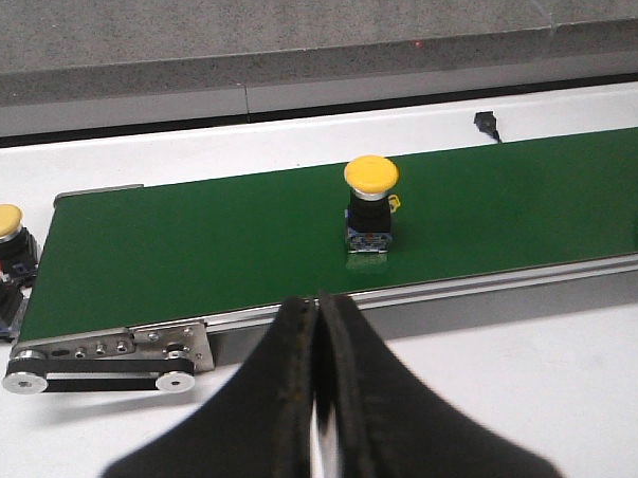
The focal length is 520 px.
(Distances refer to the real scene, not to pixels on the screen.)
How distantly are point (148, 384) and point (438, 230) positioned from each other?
0.25m

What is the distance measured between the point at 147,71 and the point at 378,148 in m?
0.28

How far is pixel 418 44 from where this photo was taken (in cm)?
59.4

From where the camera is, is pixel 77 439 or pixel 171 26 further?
pixel 171 26

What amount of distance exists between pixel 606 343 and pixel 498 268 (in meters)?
0.12

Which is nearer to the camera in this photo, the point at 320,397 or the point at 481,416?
the point at 320,397

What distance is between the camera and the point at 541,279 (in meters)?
0.41

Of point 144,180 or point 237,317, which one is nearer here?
point 237,317

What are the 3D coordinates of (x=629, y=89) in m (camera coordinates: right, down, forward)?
(0.403, -0.195, 0.675)

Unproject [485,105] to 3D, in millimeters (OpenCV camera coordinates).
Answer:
(213, -171, 661)

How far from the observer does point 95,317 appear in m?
0.38

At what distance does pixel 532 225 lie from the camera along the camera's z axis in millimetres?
427

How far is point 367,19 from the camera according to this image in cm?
62.3

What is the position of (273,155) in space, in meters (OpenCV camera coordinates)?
(-0.053, -0.097, 0.603)

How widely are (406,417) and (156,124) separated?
2.057 feet

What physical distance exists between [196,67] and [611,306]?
482 mm

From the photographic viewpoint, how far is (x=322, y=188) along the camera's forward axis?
0.46 meters

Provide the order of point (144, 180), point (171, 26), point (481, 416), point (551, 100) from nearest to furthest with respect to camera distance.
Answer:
point (481, 416) < point (144, 180) < point (171, 26) < point (551, 100)

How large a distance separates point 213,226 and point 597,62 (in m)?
0.54

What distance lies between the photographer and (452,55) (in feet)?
2.01

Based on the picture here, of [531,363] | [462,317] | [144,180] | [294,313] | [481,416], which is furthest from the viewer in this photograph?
[144,180]

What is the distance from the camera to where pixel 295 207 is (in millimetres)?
447

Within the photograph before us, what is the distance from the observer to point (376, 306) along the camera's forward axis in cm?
40.1
